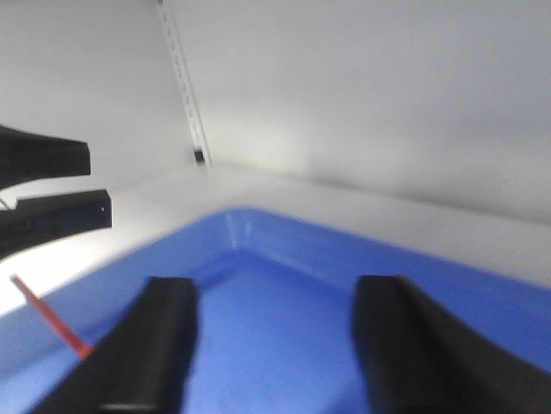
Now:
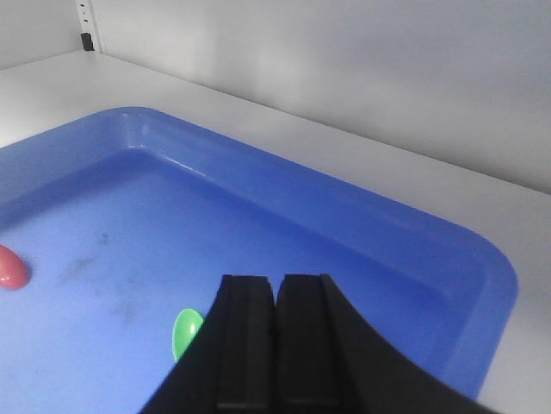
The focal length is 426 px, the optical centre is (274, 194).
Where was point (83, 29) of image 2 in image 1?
[195, 145]
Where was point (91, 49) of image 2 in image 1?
[203, 164]
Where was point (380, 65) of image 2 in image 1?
[490, 138]
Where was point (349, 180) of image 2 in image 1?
[473, 268]
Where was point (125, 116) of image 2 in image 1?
[229, 217]
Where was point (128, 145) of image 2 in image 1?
[232, 245]
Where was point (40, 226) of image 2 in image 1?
hidden
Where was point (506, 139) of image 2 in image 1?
out of view
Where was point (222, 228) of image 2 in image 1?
[329, 329]
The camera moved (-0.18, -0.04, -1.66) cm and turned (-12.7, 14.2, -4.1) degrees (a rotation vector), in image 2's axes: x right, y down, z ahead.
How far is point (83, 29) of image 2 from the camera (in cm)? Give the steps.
In image 1: (195, 145)
Lens distortion: small
Without the rotation = (195, 145) rotated by (12.7, -14.2, 4.1) degrees = (78, 25)
Shift in x = 78 − 83 = -5 px, too small to triangulate
Estimated depth ≈ 60.7 cm
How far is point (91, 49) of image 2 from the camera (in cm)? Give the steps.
In image 1: (203, 164)
Lens distortion: small
Without the rotation = (203, 164) rotated by (12.7, -14.2, 4.1) degrees = (87, 49)
Shift in x = 87 − 91 = -4 px, too small to triangulate
Estimated depth ≈ 62.0 cm
